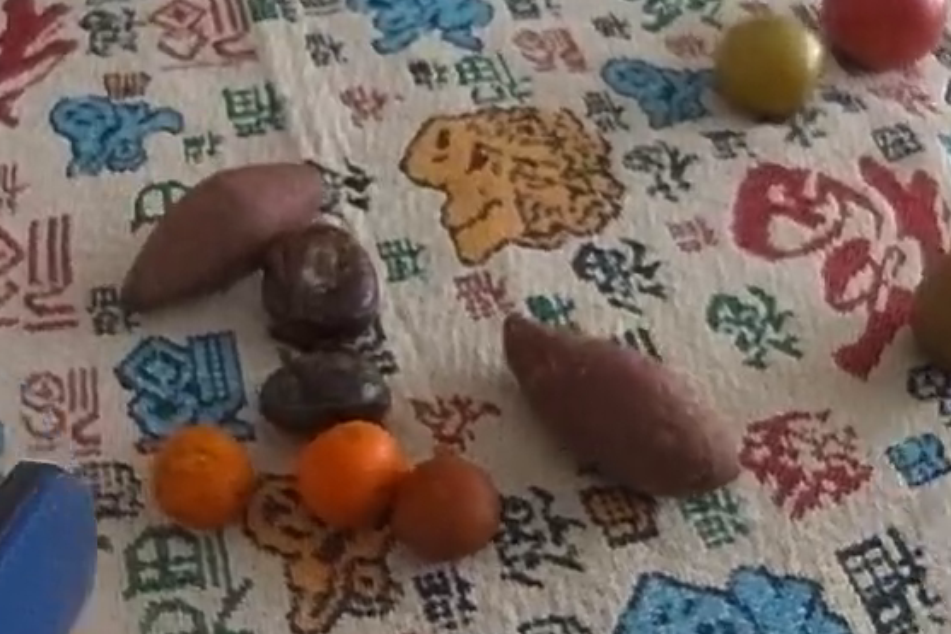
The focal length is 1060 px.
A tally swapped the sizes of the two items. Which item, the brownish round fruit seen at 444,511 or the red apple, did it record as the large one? the brownish round fruit
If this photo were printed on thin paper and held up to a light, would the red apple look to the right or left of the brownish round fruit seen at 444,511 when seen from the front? right
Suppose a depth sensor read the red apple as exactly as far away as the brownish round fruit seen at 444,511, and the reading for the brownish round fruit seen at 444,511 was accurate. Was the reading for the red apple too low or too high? too low
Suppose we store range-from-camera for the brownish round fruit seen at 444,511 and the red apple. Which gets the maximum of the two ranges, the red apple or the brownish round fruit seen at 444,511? the red apple
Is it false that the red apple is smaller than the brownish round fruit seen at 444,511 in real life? yes
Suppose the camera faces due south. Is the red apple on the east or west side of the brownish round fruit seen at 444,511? west
